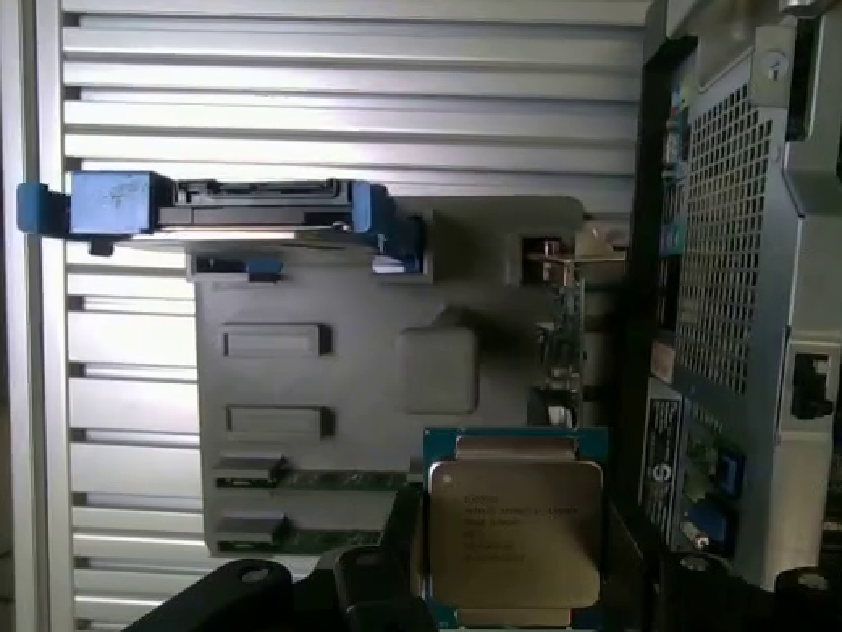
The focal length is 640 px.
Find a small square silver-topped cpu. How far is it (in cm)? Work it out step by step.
Position in the image: (514, 527)
Opposite edges: (515, 461), (515, 610)
Size in pixels = 610 − 461 = 149 px
Real size ≈ 3.3 cm
Distance = focal length × real size / size in pixels = 640 × 3.3 / 149 = 14.2 cm
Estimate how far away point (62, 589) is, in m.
0.386
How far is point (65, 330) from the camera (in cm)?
37.2
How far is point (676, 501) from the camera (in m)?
0.343
